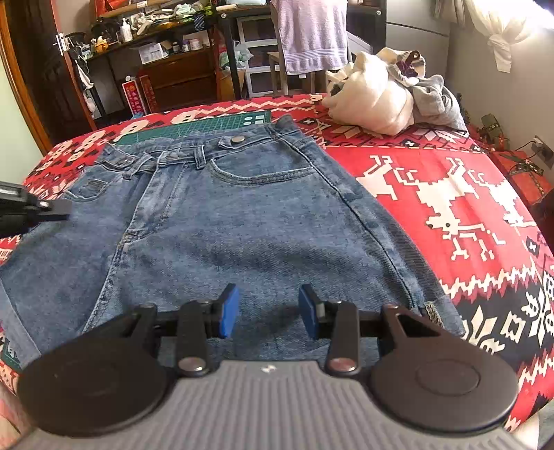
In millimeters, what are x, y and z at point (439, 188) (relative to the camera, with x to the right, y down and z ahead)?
(195, -44, 242)

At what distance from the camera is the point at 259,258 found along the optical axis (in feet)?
0.654

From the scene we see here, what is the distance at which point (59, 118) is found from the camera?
156.3 cm

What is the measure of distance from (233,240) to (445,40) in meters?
1.877

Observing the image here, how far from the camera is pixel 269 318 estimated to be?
167 mm

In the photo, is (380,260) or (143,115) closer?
(380,260)

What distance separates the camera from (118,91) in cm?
180.9

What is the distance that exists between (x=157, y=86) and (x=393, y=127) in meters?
1.826

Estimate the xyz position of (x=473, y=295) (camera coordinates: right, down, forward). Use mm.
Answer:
(168, 56, 156)

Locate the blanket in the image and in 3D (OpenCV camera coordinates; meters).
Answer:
[450, 193], at (0.204, -0.038, 0.234)

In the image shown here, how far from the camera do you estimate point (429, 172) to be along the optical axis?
0.262 m

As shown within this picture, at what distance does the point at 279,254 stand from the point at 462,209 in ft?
0.666

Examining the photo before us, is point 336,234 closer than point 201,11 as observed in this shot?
Yes

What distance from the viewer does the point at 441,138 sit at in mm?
311

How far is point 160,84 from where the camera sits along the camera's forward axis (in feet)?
5.057

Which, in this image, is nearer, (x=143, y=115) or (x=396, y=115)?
(x=396, y=115)

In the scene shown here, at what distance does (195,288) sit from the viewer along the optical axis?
18.5cm

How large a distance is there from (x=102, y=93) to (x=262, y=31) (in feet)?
4.894
